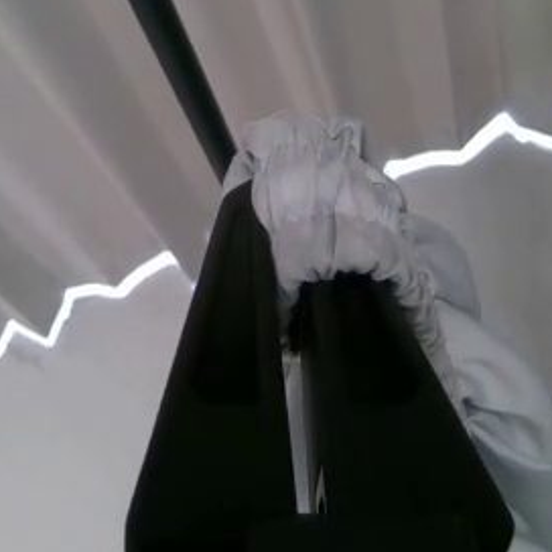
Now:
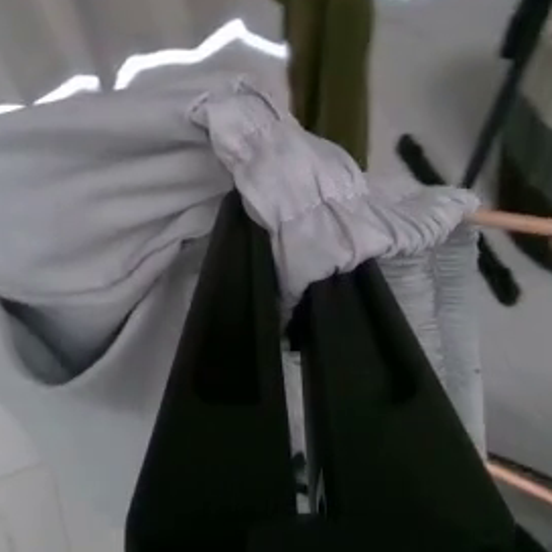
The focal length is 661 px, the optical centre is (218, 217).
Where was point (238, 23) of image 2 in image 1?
[505, 117]
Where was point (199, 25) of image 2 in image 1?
[465, 124]
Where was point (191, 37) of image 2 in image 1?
[456, 137]
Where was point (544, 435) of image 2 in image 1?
out of view
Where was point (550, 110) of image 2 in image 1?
out of view
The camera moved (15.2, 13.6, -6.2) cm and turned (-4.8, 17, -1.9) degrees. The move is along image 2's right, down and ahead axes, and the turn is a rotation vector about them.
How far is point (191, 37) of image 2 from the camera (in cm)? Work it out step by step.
Match in image 1: (456, 137)
Lens distortion: small
Without the rotation = (456, 137) rotated by (4.8, -17, 1.9) degrees = (255, 91)
Disparity in x = 255 - 191 = 64 px
Pixels from centre = 255 - 218 = 37 px
Depth = (focal length × move right - pixels from centre × move ahead) / disparity = (661 × 15.2 - 37 × (-6.2)) / 64 = (10047.2 - (-229.4)) / 64 = 10276.6 / 64 = 160.6 cm
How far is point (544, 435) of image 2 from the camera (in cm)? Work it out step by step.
Match in image 1: out of view, so can't triangulate
Estimated depth ≈ 111.5 cm
